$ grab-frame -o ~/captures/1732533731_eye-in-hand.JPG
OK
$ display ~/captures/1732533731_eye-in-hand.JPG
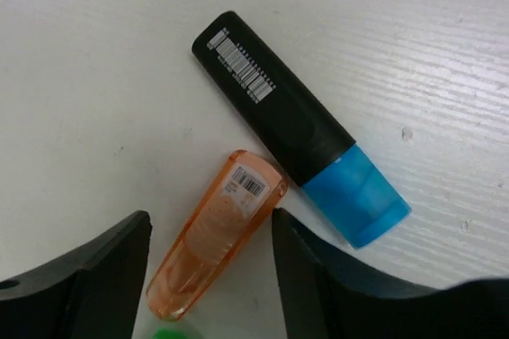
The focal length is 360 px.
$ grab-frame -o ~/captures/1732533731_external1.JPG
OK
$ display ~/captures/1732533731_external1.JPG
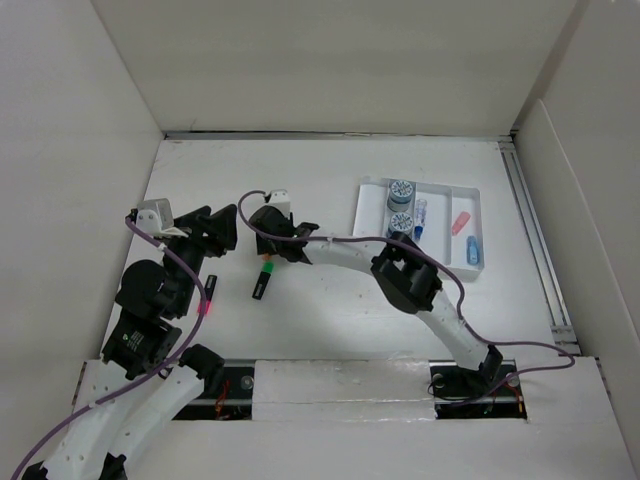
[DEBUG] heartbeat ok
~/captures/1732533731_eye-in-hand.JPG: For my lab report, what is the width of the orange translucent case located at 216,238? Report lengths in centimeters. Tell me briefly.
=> 2.4 cm, roughly.
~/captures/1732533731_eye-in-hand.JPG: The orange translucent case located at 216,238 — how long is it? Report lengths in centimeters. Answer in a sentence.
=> It measures roughly 8.2 cm.
